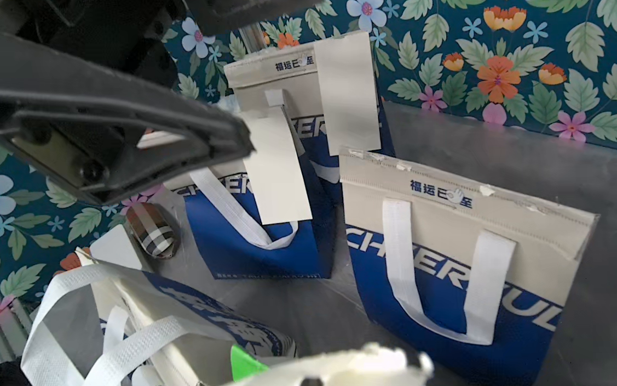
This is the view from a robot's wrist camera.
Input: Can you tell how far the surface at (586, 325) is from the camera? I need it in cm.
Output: 42.2 centimeters
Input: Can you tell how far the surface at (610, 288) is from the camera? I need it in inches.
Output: 17.3 inches
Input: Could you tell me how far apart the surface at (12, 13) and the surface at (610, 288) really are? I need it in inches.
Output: 22.9 inches
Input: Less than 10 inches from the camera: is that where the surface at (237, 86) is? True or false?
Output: false
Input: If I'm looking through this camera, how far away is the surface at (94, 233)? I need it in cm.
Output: 82.3 centimeters
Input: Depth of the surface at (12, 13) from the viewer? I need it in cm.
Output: 12.2 centimeters
